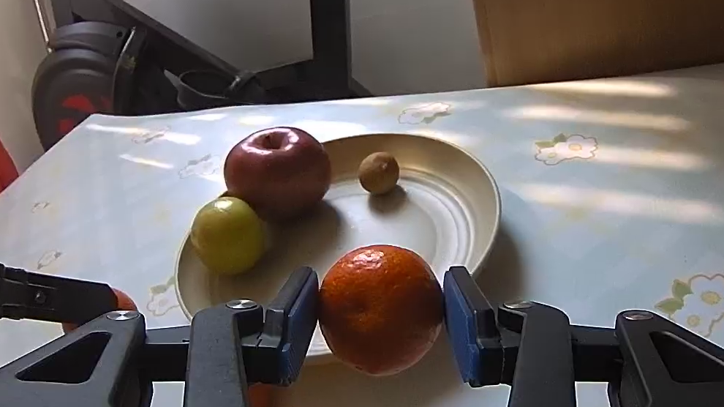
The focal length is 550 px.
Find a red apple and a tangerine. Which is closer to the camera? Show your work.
Red apple: pixel (278, 170), depth ≈ 33.6 cm
Tangerine: pixel (379, 312), depth ≈ 13.4 cm
Compare the depths: 13.4 < 33.6
Closer: tangerine
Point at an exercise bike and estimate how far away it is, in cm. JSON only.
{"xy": [111, 58], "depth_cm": 98.2}
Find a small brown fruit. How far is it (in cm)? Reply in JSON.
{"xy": [379, 167], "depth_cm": 36.0}
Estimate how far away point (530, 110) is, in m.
0.429
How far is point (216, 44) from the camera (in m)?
1.266
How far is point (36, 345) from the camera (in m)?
0.309
